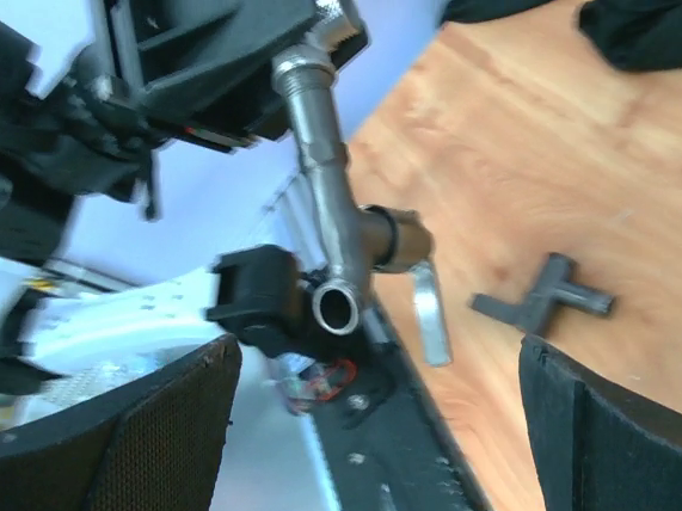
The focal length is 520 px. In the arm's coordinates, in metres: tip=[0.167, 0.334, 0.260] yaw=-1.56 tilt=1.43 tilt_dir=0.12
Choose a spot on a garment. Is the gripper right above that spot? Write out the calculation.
Garment: at (650, 34)
Going straight down, the gripper lands at: (648, 471)
Gap right in the image ≈ 0.086 m
Gap up in the image ≈ 0.306 m
Image right, in the arm's axes = (cos(yaw), sin(yaw)) = (cos(-1.56), sin(-1.56)) = (0.011, -1.000)
Image up, in the arm's axes = (-sin(yaw), cos(yaw)) = (1.000, 0.011)
Move = gap right × image right + gap up × image up = 0.086 × (0.011, -1.000) + 0.306 × (1.000, 0.011) = (0.307, -0.083) m
Target = tip + move = (0.167, 0.334) + (0.307, -0.083) = (0.474, 0.251) m
Length of the move = √(0.307² + (-0.083)²) = 0.318 m
Lined up (within 0.02 m)? 0.318 ≥ 0.02, so no
